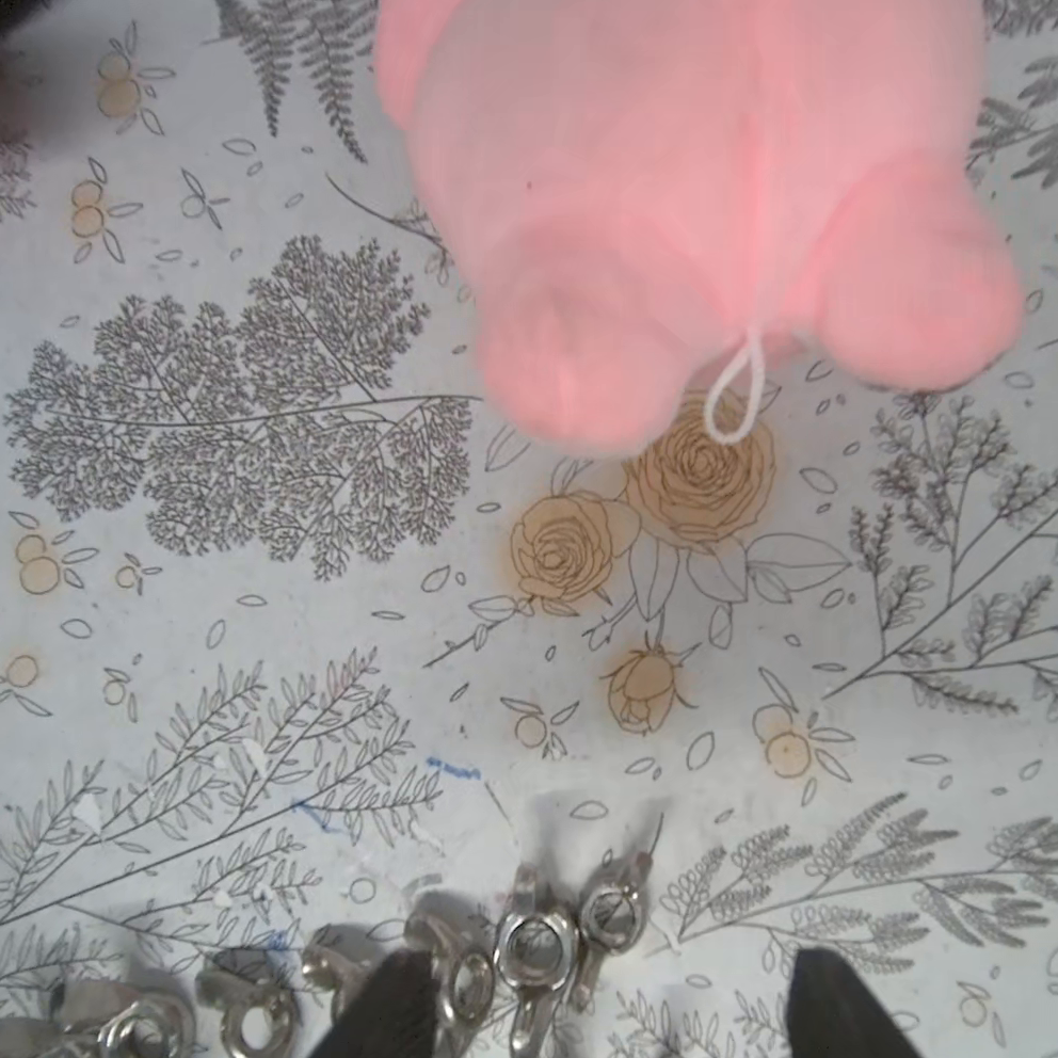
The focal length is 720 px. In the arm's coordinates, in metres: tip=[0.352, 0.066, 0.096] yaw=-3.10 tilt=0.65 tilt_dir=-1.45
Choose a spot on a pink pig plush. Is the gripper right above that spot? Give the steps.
Pink pig plush: pixel (688, 122)
Going straight down, the gripper lands at: (634, 872)
Offset right in the image ≈ 0.012 m
Offset up in the image ≈ 0.116 m
Image right, in the arm's axes = (cos(yaw), sin(yaw)) = (cos(-3.10), sin(-3.10)) = (-0.999, -0.042)
Image up, in the arm's axes = (-sin(yaw), cos(yaw)) = (0.042, -0.999)
Move = offset right × image right + offset up × image up = 0.012 × (-0.999, -0.042) + 0.116 × (0.042, -0.999) = (-0.007, -0.116) m
Target = tip + move = (0.352, 0.066) + (-0.007, -0.116) = (0.345, -0.050) m
Length of the move = √((-0.007)² + (-0.116)²) = 0.116 m
Lined up (within 0.02 m)? 0.116 ≥ 0.02, so no
